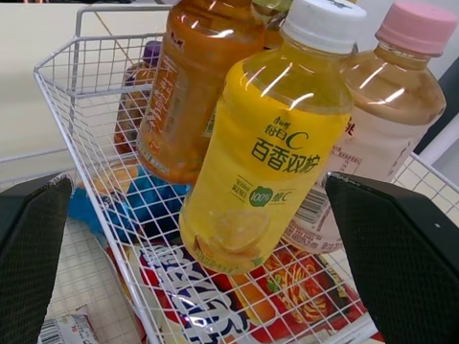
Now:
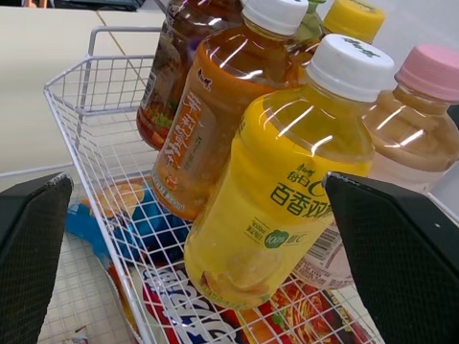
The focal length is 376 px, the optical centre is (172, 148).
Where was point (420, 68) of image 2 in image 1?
[399, 23]
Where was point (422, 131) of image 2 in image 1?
[404, 89]
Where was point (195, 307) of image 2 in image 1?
[190, 278]
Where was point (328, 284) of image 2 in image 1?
[320, 247]
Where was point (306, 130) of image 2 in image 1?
[286, 88]
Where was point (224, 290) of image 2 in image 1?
[216, 253]
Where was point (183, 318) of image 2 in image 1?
[179, 290]
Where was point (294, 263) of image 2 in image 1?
[284, 225]
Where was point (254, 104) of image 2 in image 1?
[235, 67]
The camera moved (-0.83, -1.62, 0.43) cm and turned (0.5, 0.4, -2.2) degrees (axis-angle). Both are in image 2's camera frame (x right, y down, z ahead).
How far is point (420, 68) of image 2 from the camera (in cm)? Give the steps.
Match in image 1: (399, 23)
Lens distortion: small
Corrected for the turn = (399, 23) rotated by (-0.5, -0.4, 2.2) degrees = (399, 36)
Parallax in y = 36 - 68 = -32 px
Pixels from centre = 36 - 148 = -112 px
Depth = (focal length * move down - pixels from centre * move ahead) / parallax = (376 * (-1.62) - (-112) * 0.43) / (-32) = (-609.12 - (-48.16)) / (-32) = -560.96 / (-32) = 17.5 cm
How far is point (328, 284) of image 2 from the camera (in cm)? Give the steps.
Match in image 1: (320, 247)
Lens distortion: small
Corrected for the turn = (320, 247) rotated by (-0.5, -0.4, 2.2) degrees = (313, 256)
Parallax in y = 256 - 284 = -28 px
Pixels from centre = 256 - 148 = 108 px
Depth = (focal length * move down - pixels from centre * move ahead) / parallax = (376 * (-1.62) - 108 * 0.43) / (-28) = (-609.12 - 46.44) / (-28) = -655.56 / (-28) = 23.4 cm
